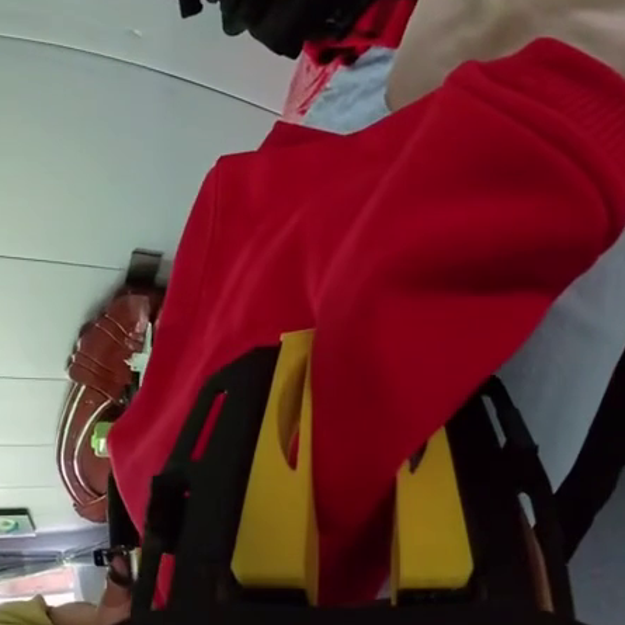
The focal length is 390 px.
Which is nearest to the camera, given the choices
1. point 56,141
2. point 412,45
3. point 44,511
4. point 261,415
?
point 261,415

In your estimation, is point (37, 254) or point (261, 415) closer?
point (261, 415)

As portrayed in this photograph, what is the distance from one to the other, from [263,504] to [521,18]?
0.900 ft

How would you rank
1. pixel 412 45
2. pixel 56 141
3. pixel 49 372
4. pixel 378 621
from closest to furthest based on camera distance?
pixel 378 621 < pixel 412 45 < pixel 56 141 < pixel 49 372

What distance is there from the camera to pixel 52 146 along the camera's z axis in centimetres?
69.2

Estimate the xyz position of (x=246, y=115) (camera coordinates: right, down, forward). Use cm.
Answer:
(-15.8, -44.7, 82.8)

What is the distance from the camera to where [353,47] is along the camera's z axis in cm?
50.6

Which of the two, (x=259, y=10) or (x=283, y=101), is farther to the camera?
(x=283, y=101)

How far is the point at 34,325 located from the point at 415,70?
1.171 m

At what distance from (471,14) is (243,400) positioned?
0.275 m

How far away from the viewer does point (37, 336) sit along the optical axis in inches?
40.23

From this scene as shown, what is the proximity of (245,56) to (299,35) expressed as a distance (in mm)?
382

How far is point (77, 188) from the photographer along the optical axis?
78.8 centimetres

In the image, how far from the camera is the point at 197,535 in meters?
0.063

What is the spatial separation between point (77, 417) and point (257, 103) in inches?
50.04

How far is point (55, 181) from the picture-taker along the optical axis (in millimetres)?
750

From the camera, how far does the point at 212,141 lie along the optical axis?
848 millimetres

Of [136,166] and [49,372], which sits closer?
[136,166]

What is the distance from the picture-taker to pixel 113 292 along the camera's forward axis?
105.2 cm

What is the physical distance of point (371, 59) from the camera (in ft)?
1.622

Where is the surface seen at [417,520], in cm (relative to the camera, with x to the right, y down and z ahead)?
(1.9, 3.8, 6.3)

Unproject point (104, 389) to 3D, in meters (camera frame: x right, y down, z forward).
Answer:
(-0.749, 0.259, 1.273)

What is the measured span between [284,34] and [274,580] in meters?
0.527
